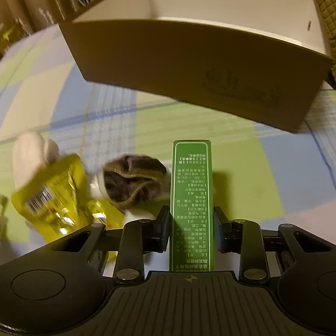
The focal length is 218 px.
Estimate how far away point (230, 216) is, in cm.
20.7
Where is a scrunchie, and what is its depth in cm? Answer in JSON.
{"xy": [134, 182], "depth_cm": 16.9}
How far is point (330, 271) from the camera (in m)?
0.05
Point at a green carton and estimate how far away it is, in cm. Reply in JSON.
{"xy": [192, 206], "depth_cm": 12.3}
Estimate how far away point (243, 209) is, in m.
0.21
